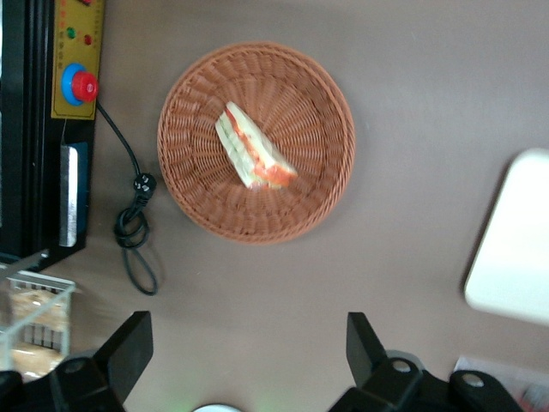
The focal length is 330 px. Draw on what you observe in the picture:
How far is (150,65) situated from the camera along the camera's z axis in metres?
0.525

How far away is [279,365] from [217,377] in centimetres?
12.7

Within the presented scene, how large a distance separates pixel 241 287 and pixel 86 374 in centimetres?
51.0

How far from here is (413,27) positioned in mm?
483

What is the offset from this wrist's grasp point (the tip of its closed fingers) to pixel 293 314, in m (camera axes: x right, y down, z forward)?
(0.043, 0.137, 0.443)

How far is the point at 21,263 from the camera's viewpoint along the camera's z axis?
1.482ft

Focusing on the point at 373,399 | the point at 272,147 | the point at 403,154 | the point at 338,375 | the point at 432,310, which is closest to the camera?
the point at 373,399

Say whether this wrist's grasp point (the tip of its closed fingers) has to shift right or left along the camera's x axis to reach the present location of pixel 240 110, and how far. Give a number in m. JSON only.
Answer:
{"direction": "left", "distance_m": 0.040}

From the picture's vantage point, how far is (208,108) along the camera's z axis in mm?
520

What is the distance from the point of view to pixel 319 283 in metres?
0.588

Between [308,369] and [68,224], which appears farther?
[308,369]

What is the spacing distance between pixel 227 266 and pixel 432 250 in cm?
35.4

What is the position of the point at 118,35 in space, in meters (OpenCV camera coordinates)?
(-0.248, -0.274, 0.518)

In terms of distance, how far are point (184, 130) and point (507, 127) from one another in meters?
0.497

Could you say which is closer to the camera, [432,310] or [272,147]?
[272,147]

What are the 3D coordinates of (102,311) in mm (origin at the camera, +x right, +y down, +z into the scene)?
(-335, 194, 636)

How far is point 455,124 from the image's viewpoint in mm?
509

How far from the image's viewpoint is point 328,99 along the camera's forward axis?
47.0 cm

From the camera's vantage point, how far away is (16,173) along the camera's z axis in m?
0.430

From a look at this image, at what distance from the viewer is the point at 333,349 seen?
0.616m

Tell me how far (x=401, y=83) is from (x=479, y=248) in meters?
0.298

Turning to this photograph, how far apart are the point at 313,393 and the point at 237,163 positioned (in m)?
0.479

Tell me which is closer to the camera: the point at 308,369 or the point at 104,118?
the point at 104,118

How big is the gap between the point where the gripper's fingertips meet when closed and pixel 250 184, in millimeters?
277

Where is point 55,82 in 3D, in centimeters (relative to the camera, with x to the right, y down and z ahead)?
(-29.2, -16.8, 43.6)

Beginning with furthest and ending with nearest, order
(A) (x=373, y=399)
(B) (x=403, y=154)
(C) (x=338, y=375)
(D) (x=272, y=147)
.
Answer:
(C) (x=338, y=375) → (B) (x=403, y=154) → (D) (x=272, y=147) → (A) (x=373, y=399)

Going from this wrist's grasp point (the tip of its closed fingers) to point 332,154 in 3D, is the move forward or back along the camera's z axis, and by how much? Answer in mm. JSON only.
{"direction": "forward", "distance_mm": 344}
